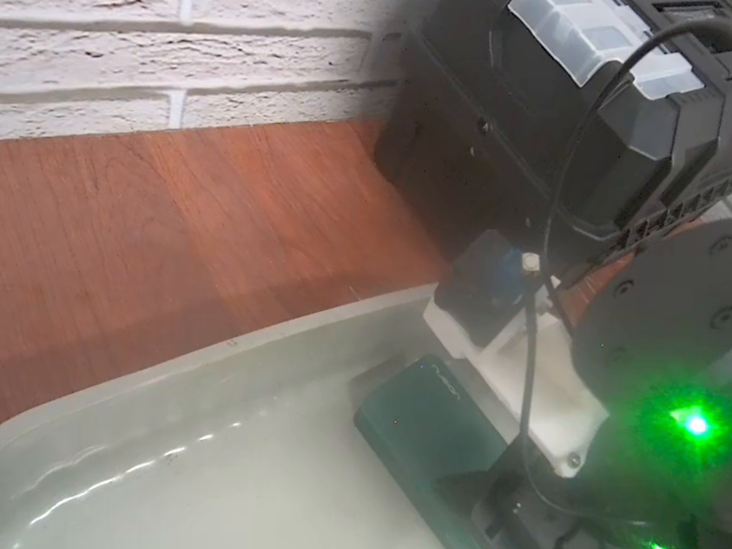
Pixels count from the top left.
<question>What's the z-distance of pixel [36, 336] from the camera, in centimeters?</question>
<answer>32.8</answer>
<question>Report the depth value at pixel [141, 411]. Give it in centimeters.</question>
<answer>27.4</answer>
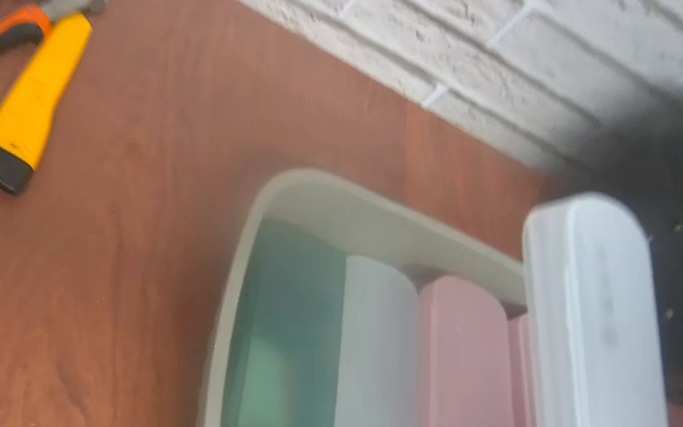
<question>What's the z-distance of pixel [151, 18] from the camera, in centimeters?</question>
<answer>40.0</answer>
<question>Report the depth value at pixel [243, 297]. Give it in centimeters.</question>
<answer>30.5</answer>
